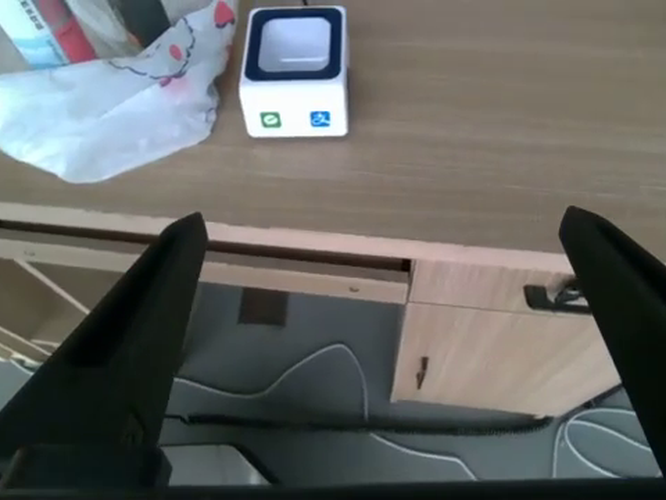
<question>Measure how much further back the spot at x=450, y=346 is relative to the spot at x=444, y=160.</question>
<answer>It's 23.6 centimetres deeper.</answer>
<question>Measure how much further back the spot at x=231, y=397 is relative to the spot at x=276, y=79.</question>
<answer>It's 61.1 centimetres deeper.</answer>
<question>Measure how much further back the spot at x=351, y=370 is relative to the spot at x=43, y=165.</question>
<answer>It's 63.8 centimetres deeper.</answer>
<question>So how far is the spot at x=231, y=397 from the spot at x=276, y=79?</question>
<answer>Roughly 79.5 centimetres in a straight line.</answer>
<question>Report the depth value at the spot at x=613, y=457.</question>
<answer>That's 94.5 centimetres.</answer>
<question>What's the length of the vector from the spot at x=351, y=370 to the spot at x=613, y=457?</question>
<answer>approx 59.0 centimetres</answer>
